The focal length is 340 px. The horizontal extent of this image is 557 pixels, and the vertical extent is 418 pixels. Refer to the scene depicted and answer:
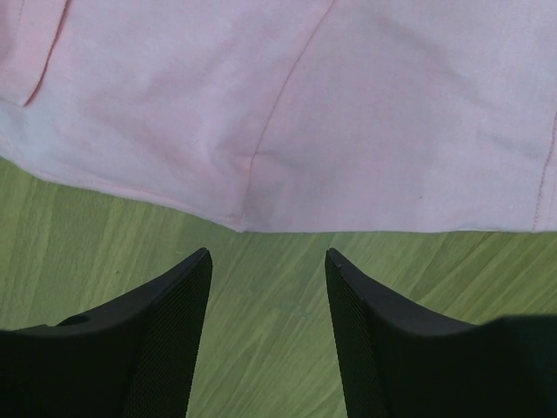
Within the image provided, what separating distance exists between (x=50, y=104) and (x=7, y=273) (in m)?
0.130

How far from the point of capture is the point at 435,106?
0.172m

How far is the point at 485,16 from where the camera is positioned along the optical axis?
155 mm

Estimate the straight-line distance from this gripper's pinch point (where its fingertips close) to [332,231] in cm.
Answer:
6.6

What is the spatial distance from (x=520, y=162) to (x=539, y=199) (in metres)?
0.026

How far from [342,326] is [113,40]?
0.172 meters

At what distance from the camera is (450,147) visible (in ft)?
0.590

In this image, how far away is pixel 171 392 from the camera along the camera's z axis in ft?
0.314

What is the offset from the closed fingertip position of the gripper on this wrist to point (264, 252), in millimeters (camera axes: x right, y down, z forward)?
(-5, 8, 64)

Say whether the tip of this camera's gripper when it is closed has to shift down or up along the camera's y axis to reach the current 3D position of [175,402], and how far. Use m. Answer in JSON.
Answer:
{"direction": "down", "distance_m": 0.039}

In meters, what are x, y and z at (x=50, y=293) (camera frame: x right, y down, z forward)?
(-0.163, 0.056, 0.238)

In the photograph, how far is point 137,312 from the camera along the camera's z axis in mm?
79

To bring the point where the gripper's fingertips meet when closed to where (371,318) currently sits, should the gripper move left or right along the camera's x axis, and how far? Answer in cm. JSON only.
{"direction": "right", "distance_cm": 2.6}

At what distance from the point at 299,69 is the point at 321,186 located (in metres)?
0.063

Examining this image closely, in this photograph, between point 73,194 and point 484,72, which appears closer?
point 484,72

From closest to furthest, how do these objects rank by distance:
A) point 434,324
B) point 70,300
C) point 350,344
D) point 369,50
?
1. point 434,324
2. point 350,344
3. point 369,50
4. point 70,300

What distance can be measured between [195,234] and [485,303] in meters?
0.190

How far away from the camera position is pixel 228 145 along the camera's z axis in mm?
187

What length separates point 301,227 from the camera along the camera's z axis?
20.5 centimetres

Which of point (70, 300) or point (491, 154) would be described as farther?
point (70, 300)

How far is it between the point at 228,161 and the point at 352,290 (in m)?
0.119

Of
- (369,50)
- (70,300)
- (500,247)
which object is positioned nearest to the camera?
(369,50)

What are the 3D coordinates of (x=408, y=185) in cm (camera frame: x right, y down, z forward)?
(7.1, -1.6, 18.9)

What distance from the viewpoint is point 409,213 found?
196 millimetres

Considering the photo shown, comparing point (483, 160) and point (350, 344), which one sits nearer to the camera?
point (350, 344)

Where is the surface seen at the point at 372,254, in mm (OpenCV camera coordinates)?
(56, 25, 209)

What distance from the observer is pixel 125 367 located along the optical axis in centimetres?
6.9
